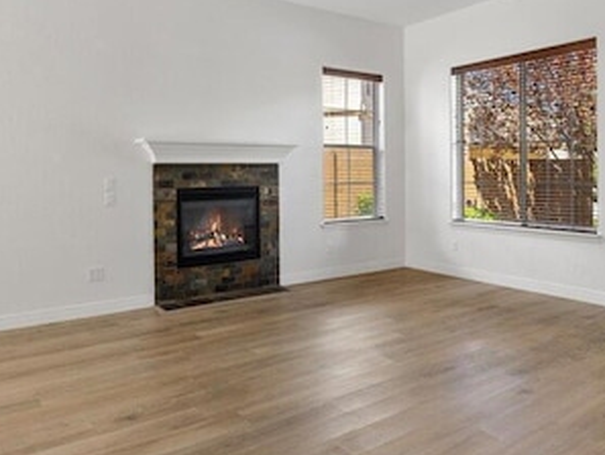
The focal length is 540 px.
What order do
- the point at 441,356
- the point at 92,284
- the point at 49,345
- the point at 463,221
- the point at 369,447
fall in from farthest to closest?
1. the point at 463,221
2. the point at 92,284
3. the point at 49,345
4. the point at 441,356
5. the point at 369,447

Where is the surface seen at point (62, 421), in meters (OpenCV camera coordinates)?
(-1.15, 0.95, 3.00)

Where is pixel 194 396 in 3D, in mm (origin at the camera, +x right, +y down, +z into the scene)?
(-556, 919, 3177)

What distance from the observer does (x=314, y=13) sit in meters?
6.00

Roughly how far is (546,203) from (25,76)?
15.6 feet

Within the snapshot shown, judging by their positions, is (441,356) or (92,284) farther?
(92,284)

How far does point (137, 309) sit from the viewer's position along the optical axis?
5238 mm

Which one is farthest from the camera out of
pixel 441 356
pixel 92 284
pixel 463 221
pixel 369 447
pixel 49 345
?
pixel 463 221

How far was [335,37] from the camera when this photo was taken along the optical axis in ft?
20.1

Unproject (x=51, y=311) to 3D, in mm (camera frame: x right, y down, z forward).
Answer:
(-1996, 668, 4922)

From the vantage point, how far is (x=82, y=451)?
105 inches

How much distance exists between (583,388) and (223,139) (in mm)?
4002

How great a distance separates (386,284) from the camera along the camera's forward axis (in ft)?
19.2

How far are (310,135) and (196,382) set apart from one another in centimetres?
341

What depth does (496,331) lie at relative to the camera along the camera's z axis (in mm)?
3993

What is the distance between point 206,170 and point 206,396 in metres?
2.79

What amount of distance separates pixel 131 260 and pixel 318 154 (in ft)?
7.37

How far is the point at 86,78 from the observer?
4.93 metres

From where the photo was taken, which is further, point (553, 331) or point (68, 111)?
point (68, 111)

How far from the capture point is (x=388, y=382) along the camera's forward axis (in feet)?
10.4

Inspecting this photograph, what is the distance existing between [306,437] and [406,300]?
2671 mm

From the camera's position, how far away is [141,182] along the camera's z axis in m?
5.22

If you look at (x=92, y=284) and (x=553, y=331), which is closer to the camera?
(x=553, y=331)
